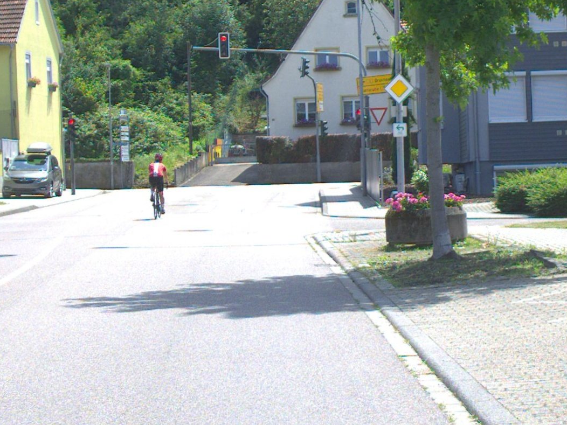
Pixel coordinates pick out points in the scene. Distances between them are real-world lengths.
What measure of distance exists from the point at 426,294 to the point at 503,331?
3.96m

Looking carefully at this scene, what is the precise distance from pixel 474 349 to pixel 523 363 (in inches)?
46.0

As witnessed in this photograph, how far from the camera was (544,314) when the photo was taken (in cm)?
1632

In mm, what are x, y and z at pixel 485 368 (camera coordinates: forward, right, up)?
(12880, 1402, -1080)

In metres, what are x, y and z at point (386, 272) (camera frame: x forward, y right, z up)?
(22.54, 1.26, -0.73)

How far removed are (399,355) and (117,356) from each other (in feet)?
7.11

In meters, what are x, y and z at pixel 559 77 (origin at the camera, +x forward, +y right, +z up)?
(55.28, 8.24, 4.01)

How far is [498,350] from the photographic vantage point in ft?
45.6

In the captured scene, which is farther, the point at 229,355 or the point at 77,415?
the point at 229,355

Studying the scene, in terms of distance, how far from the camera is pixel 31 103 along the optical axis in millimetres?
74490

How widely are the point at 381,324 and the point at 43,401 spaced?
5.79m

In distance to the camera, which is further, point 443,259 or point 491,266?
point 443,259

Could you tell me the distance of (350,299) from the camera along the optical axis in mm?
19157

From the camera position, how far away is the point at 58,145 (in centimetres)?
6999

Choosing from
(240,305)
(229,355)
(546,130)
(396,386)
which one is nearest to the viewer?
(396,386)

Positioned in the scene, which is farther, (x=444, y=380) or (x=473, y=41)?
(x=473, y=41)

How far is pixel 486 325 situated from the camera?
620 inches

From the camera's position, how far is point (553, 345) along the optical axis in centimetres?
1387

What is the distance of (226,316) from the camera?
17499 millimetres

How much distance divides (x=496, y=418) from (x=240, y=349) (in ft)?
13.9

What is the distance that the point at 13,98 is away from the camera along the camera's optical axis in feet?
245

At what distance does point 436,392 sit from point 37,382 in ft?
8.78

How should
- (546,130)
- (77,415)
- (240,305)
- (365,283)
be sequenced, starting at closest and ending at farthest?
(77,415) < (240,305) < (365,283) < (546,130)
